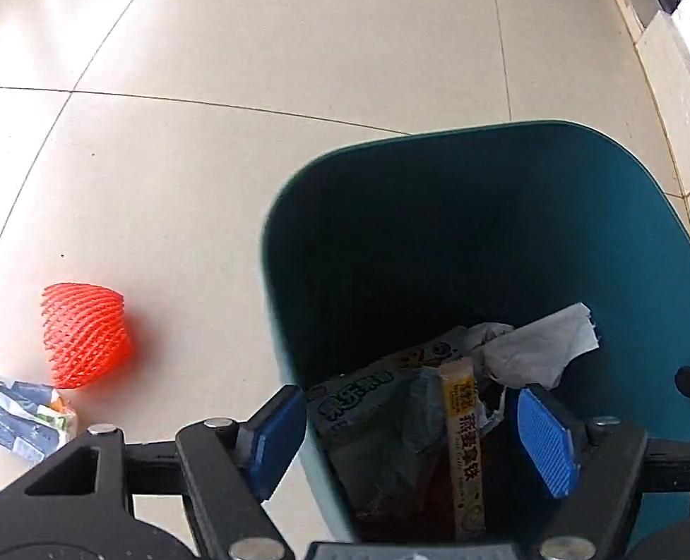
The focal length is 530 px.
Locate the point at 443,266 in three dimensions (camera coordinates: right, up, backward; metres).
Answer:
(0.068, 0.009, -0.362)

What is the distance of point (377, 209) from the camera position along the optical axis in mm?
284

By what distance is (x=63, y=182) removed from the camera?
1.798 feet

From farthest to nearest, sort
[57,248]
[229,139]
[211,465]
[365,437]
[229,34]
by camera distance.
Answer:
[229,34] > [229,139] > [57,248] > [365,437] > [211,465]

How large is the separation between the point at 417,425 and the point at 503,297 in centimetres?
11.8

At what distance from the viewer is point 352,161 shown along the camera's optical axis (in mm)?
242

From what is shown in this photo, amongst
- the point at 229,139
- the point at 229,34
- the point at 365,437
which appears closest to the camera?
the point at 365,437

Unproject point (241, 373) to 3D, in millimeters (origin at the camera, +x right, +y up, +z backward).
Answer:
(-97, -87, -484)

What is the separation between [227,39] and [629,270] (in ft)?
2.015

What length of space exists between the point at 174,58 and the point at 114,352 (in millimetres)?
418

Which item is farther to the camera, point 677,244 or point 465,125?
point 465,125

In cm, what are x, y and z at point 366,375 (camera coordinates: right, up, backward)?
(1.6, -7.7, -42.5)

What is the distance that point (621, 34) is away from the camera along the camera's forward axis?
0.825m

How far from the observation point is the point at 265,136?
607mm

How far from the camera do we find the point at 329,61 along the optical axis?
67.7 cm

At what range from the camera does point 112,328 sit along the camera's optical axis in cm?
44.4

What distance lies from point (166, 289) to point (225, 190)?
0.427ft

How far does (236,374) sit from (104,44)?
0.519 metres

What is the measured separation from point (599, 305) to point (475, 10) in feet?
2.144

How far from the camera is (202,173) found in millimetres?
574

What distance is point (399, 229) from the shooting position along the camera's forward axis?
309mm

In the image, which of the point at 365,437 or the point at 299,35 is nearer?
the point at 365,437
